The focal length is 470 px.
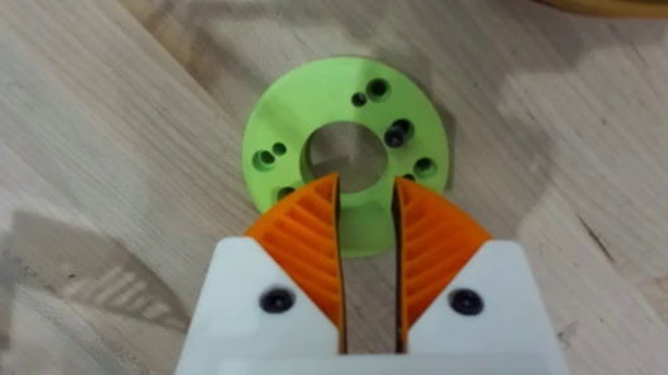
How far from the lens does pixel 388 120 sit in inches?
8.04

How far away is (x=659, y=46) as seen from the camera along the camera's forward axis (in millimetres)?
189

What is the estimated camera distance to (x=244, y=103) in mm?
212

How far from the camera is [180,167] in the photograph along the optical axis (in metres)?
0.224

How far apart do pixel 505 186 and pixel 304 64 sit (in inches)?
4.24

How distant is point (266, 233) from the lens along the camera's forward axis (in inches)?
6.65

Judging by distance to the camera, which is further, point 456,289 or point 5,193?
point 5,193

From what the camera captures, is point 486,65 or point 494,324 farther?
point 486,65

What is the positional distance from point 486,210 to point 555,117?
5.2 cm

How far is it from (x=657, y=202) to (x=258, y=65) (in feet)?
0.636

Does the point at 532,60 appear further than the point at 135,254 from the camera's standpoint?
No

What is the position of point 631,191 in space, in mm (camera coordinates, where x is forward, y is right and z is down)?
(209, 138, 2)

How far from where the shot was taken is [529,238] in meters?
0.220

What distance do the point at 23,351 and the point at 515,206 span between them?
27.5 centimetres

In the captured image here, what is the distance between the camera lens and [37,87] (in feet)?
0.717

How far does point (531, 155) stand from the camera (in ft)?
0.682

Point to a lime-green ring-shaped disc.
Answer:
(347, 148)

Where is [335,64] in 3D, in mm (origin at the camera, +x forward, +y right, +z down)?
(186, 1, -50)
